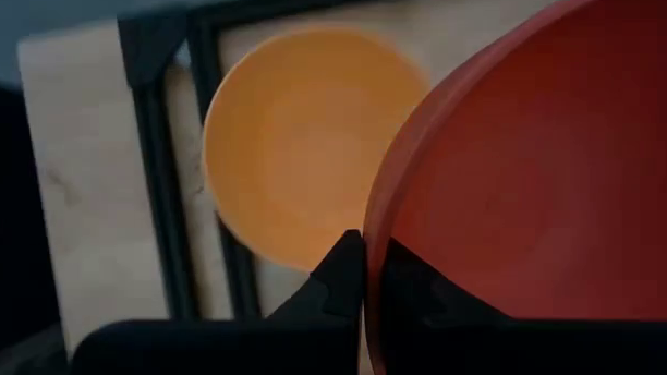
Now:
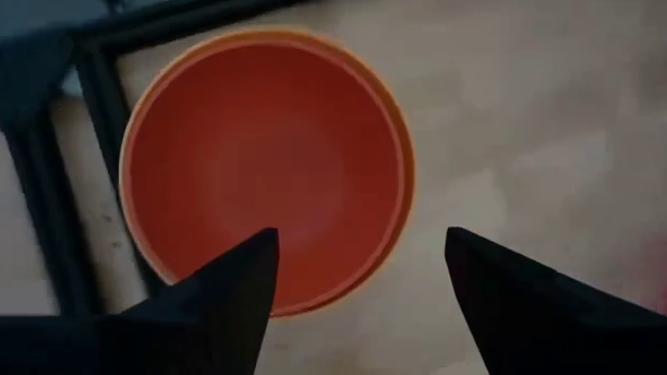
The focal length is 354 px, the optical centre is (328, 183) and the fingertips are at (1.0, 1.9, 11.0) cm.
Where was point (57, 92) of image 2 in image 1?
[171, 59]
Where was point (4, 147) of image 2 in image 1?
[130, 100]
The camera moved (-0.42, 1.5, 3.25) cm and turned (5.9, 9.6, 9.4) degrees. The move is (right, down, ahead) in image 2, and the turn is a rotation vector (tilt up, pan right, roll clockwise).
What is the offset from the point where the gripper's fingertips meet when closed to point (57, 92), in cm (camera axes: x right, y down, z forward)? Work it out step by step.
In image 1: (171, 59)
Lens distortion: small
Without the rotation = (171, 59) rotated by (-5.9, -9.6, -9.4) degrees = (82, 122)
Disparity in y = 122 - 92 = 30 px
Pixels from centre = 122 - 183 = -61 px
Depth = (focal length * move down - pixels from centre * move ahead) / disparity = (354 * 1.5 - (-61) * 3.25) / 30 = (531 - (-198.25)) / 30 = 729.25 / 30 = 24.3 cm
Right of the camera ≈ -18.9 cm
Down from the camera ≈ -6.3 cm
From the fingertips = (right, down, depth) - fingertips = (-18.9, -6.3, 24.3) - (1.0, 1.9, 11.0) = (-19.9, -8.2, 13.3) cm
Would the fingertips close on that exact spot? no
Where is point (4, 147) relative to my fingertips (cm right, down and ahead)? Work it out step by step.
In image 1: (130, 100)
Lens distortion: small
Without the rotation = (130, 100) rotated by (-5.9, -9.6, -9.4) degrees = (38, 172)
Disparity in x = 38 - 4 = 34 px
Pixels from centre = 38 - 328 = -290 px
Depth = (focal length * move right - pixels from centre * move ahead) / disparity = (354 * (-0.42) - (-290) * 3.25) / 34 = (-148.68 - (-942.5)) / 34 = 793.82 / 34 = 23.3 cm
Right of the camera ≈ -21.6 cm
Down from the camera ≈ -2.4 cm
From the fingertips = (right, down, depth) - fingertips = (-21.6, -2.4, 23.3) - (1.0, 1.9, 11.0) = (-22.6, -4.3, 12.3) cm
Would the fingertips close on that exact spot? no
